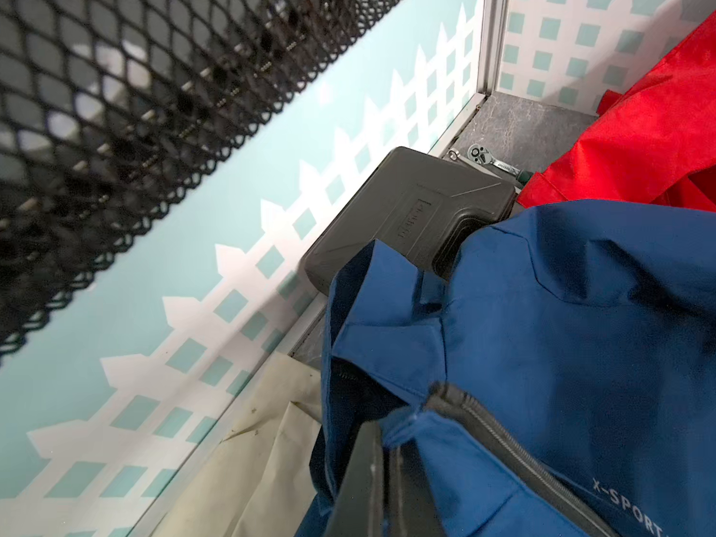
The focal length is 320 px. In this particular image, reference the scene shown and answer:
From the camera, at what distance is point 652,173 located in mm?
336

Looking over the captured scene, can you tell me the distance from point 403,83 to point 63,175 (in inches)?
17.76

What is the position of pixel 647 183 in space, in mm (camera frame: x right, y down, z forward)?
(337, -92, 344)

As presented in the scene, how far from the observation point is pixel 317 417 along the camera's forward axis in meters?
0.355

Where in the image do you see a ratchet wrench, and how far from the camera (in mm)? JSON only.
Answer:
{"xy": [493, 161], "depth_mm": 484}

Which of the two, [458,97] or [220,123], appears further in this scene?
[458,97]

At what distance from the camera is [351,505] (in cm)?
6.8

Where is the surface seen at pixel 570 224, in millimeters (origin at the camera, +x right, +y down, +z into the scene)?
(164, -32, 235)

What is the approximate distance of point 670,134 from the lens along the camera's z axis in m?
0.318

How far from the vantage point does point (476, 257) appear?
242 millimetres

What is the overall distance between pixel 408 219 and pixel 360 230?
6.2cm

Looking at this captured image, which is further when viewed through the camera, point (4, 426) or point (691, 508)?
point (4, 426)

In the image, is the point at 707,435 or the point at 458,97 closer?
the point at 707,435

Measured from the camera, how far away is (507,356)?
0.215m

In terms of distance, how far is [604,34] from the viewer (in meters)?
0.461

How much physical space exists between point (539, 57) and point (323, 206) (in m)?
0.481

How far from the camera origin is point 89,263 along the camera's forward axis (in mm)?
80

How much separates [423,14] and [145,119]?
462 mm
